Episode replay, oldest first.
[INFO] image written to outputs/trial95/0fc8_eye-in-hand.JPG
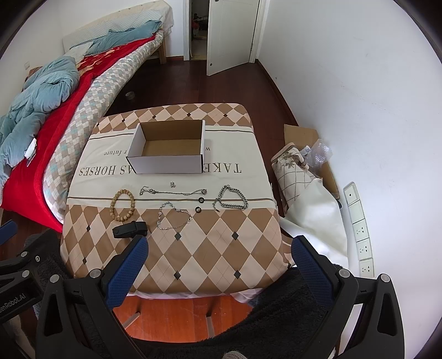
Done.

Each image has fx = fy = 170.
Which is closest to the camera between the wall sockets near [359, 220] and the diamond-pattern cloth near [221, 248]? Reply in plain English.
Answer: That's the diamond-pattern cloth.
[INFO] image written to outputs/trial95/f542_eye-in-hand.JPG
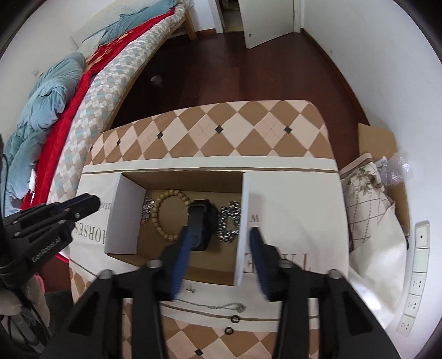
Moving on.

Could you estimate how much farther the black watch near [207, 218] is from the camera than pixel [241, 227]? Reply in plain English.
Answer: It's 4.3 cm farther away.
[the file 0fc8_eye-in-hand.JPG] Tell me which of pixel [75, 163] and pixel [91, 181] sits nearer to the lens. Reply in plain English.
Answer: Pixel [91, 181] is in front.
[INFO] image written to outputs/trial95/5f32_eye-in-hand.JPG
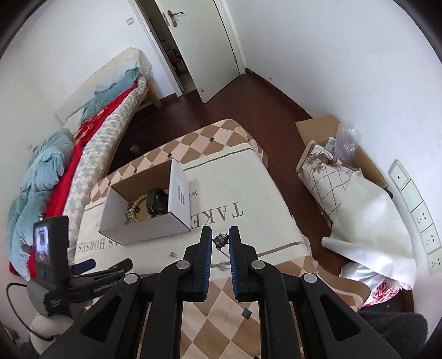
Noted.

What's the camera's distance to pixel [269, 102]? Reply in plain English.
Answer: About 126.4 cm.
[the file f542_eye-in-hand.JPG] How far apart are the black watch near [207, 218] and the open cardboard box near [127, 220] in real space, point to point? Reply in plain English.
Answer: 12.9 cm or so.
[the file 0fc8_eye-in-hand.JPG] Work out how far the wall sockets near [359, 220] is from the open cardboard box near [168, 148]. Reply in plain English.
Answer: Looks like 81.0 cm.
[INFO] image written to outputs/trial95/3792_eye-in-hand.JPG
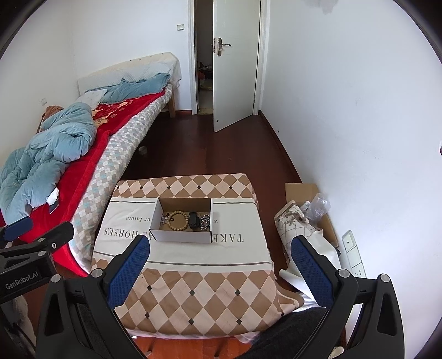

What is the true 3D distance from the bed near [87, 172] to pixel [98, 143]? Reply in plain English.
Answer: Looks like 26.3 cm.
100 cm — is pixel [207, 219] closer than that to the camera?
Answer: yes
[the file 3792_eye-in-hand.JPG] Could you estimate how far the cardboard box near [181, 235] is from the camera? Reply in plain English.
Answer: Its depth is about 46.1 cm.
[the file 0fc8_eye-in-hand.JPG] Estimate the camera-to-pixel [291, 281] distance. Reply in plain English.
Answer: Depth: 28.9 cm.
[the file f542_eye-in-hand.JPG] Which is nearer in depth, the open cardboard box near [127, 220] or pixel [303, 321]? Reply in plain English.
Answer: Pixel [303, 321] is the nearer one.
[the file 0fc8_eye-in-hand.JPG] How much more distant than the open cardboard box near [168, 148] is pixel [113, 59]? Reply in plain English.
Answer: By about 30.4 cm.
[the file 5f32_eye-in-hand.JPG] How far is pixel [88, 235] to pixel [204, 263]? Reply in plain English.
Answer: 49.0 cm or so.
